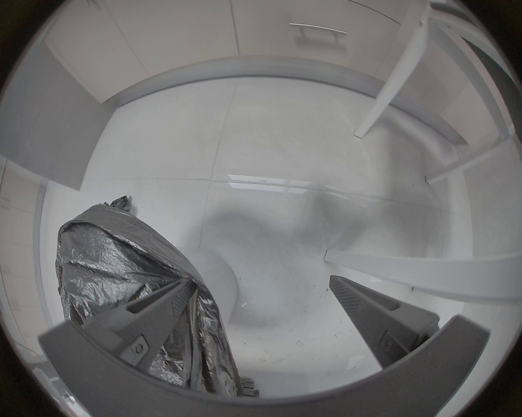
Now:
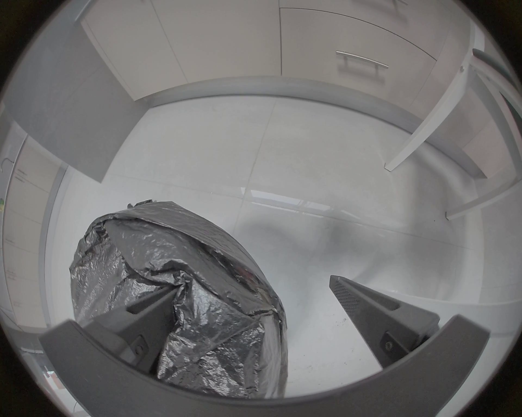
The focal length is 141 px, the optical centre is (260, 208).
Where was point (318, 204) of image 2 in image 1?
[285, 176]
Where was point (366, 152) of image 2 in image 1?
[334, 121]
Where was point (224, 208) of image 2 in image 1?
[194, 192]
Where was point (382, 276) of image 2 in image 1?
[361, 243]
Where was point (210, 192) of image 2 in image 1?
[179, 179]
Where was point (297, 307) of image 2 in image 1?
[275, 281]
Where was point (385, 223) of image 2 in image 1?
[358, 189]
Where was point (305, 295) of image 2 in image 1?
[282, 269]
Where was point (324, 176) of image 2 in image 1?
[290, 149]
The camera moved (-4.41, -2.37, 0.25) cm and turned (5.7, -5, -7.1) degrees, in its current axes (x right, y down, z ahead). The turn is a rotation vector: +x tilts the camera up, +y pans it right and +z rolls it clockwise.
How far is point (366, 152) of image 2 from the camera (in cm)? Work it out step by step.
Match in image 1: (334, 121)
Lens distortion: too large to triangulate
Depth: about 36.5 cm
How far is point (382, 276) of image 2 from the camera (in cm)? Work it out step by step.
Match in image 1: (361, 243)
Lens distortion: too large to triangulate
Depth: about 26.0 cm
